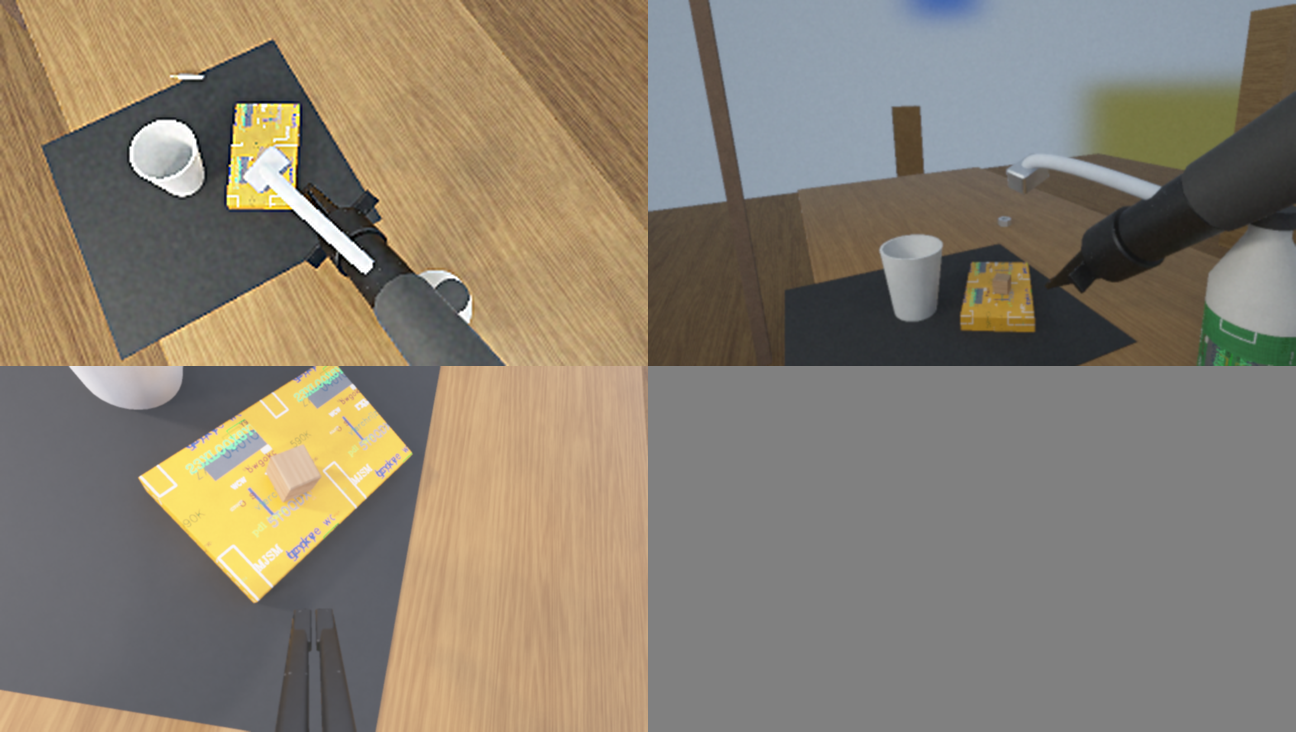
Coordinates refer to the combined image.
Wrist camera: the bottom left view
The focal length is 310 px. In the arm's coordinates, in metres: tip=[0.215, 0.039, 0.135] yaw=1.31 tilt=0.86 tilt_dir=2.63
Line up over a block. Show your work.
Block: at (293, 473)
Going straight down, the gripper lands at: (285, 613)
Offset right in the picture ~ -0.004 m
Offset up in the picture ~ 0.074 m
Picture right, in the arm's axes = (cos(yaw), sin(yaw)) = (cos(1.31), sin(1.31)) = (0.258, 0.966)
Picture up, in the arm's axes = (-sin(yaw), cos(yaw)) = (-0.966, 0.258)
Move = offset right * picture right + offset up * picture up = -0.004 * (0.258, 0.966) + 0.074 * (-0.966, 0.258) = (-0.073, 0.015) m
Target = tip + move = (0.215, 0.039) + (-0.073, 0.015) = (0.142, 0.054) m
Distance to move = sqrt((-0.073)**2 + 0.015**2) = 0.075 m
Lined up to begin with (within 0.02 m)? 0.075 >= 0.02, so no
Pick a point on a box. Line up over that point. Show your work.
Box: at (245, 496)
Going straight down, the gripper lands at: (285, 613)
Offset right in the picture ~ -0.028 m
Offset up in the picture ~ 0.067 m
Picture right, in the arm's axes = (cos(yaw), sin(yaw)) = (cos(1.31), sin(1.31)) = (0.258, 0.966)
Picture up, in the arm's axes = (-sin(yaw), cos(yaw)) = (-0.966, 0.258)
Move = offset right * picture right + offset up * picture up = -0.028 * (0.258, 0.966) + 0.067 * (-0.966, 0.258) = (-0.072, -0.010) m
Target = tip + move = (0.215, 0.039) + (-0.072, -0.010) = (0.143, 0.029) m
Distance to move = sqrt((-0.072)**2 + (-0.010)**2) = 0.073 m
Lined up to begin with (within 0.02 m)? 0.073 >= 0.02, so no
